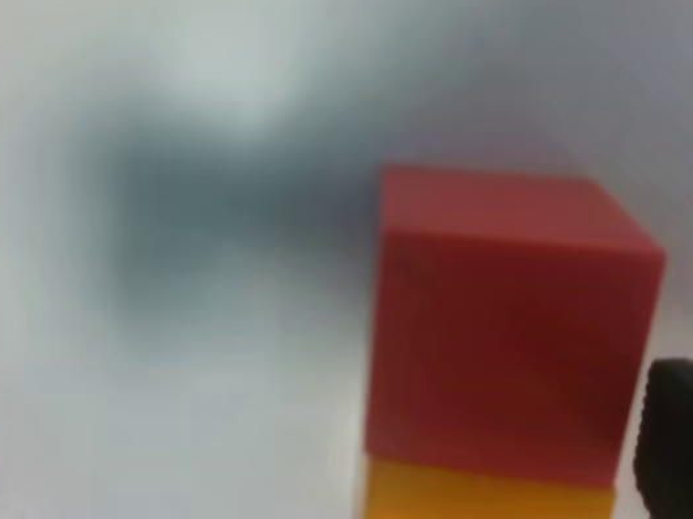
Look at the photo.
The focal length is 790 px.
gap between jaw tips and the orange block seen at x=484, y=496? 0.035 metres.
